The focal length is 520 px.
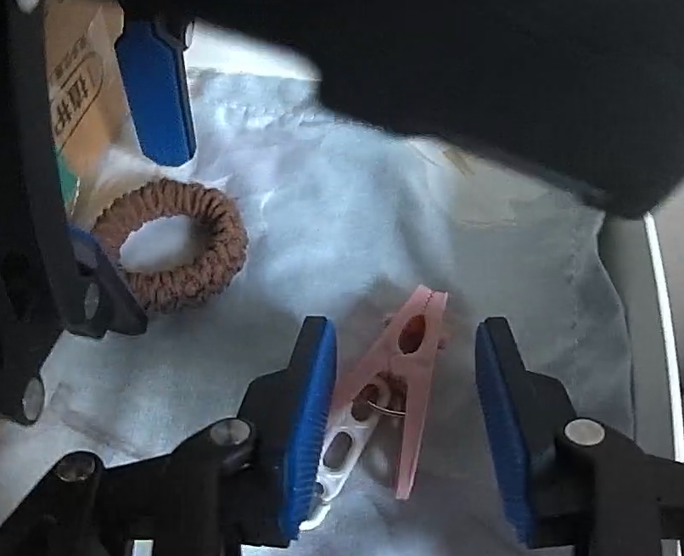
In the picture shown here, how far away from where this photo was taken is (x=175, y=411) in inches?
6.36

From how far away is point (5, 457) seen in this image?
147 millimetres

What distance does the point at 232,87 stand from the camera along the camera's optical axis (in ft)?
0.66

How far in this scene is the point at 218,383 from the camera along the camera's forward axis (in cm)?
16.7

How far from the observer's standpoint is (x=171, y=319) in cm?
17.6

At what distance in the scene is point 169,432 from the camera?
6.21 inches

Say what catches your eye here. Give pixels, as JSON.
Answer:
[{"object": "pink clothespin", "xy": [399, 386]}]

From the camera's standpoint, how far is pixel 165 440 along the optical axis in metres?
0.16

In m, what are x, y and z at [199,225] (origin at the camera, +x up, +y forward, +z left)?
(0.018, 0.184, 0.052)

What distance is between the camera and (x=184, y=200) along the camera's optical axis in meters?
0.18
